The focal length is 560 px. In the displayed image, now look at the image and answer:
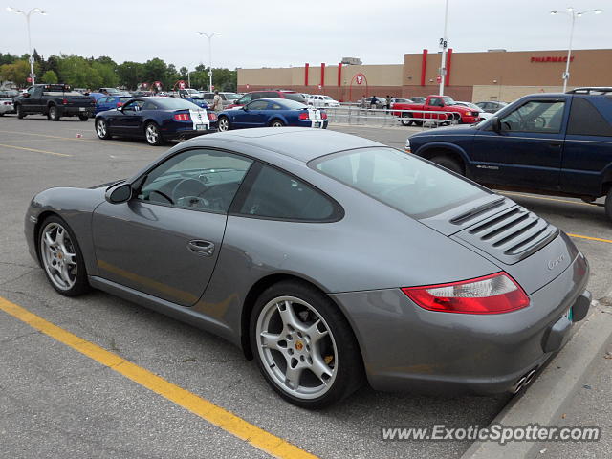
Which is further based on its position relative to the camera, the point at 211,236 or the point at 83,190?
the point at 83,190

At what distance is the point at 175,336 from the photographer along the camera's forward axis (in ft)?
12.7

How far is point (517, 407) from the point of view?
2822mm

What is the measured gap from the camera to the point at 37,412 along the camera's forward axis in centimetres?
295

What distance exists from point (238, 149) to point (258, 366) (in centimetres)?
132

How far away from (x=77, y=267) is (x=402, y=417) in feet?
8.99

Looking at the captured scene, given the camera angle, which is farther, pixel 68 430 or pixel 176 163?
pixel 176 163

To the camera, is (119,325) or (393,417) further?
(119,325)

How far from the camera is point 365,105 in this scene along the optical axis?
131ft

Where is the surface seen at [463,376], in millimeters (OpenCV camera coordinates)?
(710, 663, 2508)

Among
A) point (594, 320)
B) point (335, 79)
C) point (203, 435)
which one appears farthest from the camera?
point (335, 79)

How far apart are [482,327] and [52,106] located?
30281 millimetres

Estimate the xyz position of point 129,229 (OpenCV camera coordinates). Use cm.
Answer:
(-120, 0, 379)

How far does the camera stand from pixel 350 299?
8.68 feet

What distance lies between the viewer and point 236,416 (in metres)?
2.92

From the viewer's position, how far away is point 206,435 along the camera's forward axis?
2754mm

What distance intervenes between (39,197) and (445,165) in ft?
19.3

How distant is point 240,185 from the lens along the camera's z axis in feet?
11.1

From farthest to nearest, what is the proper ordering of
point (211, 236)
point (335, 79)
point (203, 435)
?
point (335, 79), point (211, 236), point (203, 435)

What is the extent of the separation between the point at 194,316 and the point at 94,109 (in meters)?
28.2

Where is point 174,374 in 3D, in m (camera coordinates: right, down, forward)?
(-0.79, 0.88, 3.36)

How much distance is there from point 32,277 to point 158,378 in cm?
237

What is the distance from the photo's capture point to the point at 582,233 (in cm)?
686
